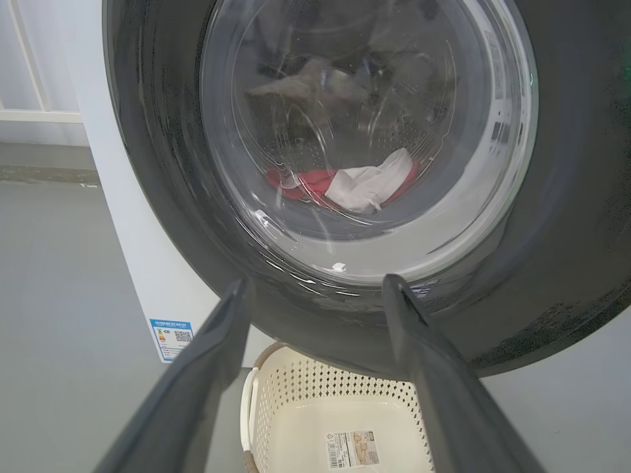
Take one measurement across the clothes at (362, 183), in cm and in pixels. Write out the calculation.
True size: about 18.6 cm
Opposite edges: (285, 196), (414, 175)
Size in pixels = sqrt((414 - 285)^2 + (196 - 175)^2) = 131 px
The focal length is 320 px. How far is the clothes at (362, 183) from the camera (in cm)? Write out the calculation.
Distance from the camera = focal length * true size / size in pixels = 320 * 18.6 / 131 = 45.4 cm
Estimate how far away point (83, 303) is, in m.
0.699
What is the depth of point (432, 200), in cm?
40.6
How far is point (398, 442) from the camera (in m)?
0.491
